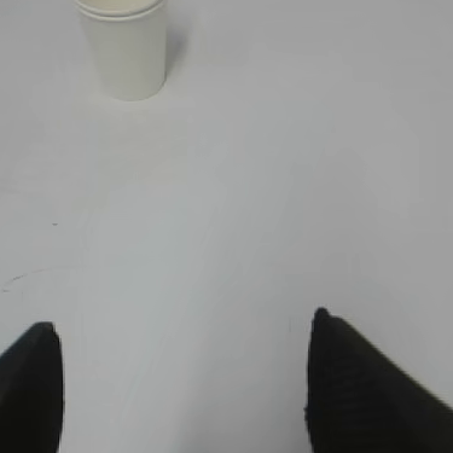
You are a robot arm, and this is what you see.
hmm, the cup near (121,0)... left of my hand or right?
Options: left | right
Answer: left
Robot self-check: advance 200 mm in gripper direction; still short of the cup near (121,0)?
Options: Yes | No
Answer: Yes
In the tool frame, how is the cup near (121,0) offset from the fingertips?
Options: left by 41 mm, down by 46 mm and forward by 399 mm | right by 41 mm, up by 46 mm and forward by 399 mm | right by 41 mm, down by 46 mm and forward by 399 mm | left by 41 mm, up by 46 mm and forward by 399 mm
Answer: left by 41 mm, up by 46 mm and forward by 399 mm
